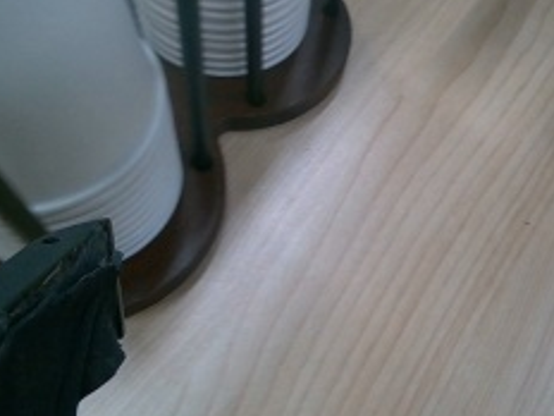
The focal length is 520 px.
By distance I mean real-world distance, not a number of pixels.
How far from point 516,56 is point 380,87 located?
78 mm

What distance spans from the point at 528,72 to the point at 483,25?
3.6cm

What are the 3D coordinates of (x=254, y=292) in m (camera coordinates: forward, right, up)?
(0.194, -0.008, -0.032)

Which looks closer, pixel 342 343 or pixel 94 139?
pixel 94 139

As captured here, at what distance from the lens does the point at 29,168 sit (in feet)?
0.422

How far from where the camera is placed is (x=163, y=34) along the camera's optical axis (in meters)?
0.215

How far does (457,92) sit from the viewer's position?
0.245 meters

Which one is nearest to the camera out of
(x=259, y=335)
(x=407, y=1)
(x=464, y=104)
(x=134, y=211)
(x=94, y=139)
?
(x=94, y=139)

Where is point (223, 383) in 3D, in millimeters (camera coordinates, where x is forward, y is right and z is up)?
(179, -18, -61)

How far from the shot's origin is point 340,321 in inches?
7.51

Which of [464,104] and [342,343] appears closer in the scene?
[342,343]

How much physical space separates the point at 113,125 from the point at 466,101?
0.172 meters

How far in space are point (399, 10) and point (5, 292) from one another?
248 mm

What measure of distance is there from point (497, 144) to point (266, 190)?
0.359ft

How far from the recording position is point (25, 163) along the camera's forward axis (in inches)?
5.03

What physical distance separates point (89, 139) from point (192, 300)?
0.080 meters

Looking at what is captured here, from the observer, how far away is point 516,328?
0.193m

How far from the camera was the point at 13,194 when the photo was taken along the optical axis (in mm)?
107

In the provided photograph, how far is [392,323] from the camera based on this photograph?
0.192 m

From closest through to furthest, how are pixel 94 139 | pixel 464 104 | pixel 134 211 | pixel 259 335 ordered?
pixel 94 139 → pixel 134 211 → pixel 259 335 → pixel 464 104

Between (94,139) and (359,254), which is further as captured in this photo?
(359,254)

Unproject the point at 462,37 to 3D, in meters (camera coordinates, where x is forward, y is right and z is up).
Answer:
(0.262, 0.095, 0.087)

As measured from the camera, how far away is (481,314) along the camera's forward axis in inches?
7.69
